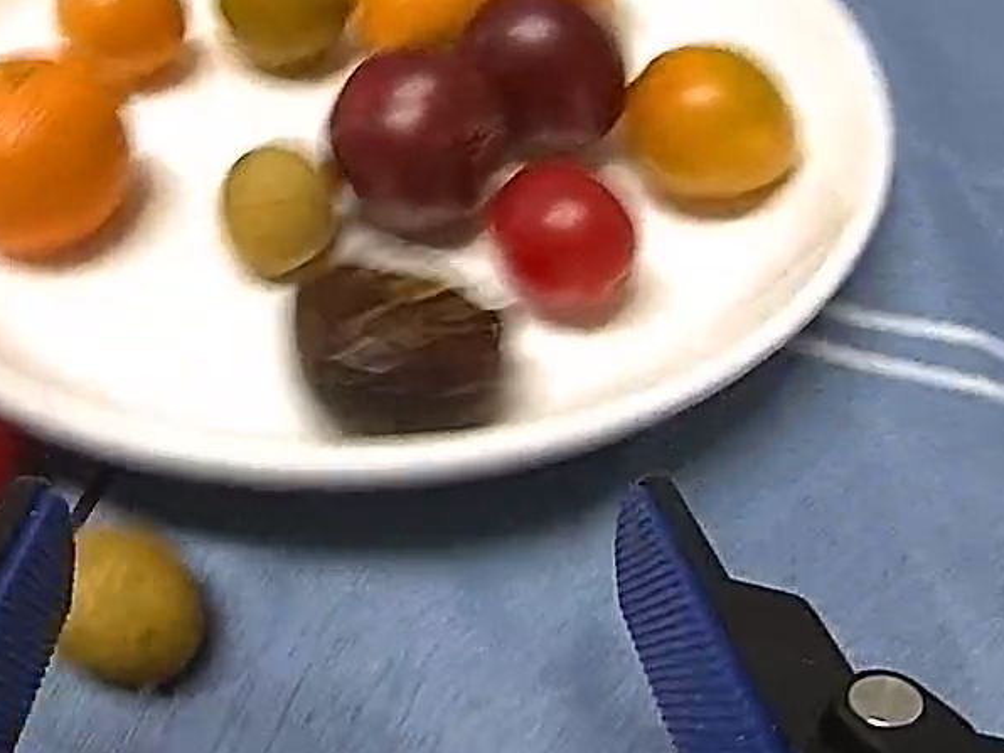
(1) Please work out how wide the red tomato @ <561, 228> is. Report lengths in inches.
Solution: The estimated width of the red tomato @ <561, 228> is 1 in.
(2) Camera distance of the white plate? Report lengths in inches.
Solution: The camera depth at the white plate is 8 in.
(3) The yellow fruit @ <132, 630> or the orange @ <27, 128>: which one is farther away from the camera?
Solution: Of the yellow fruit @ <132, 630> and the orange @ <27, 128>, the one sitting further away is the orange.
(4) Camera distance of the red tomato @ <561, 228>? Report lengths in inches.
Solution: The red tomato @ <561, 228> appears at a camera distance of 8 in.
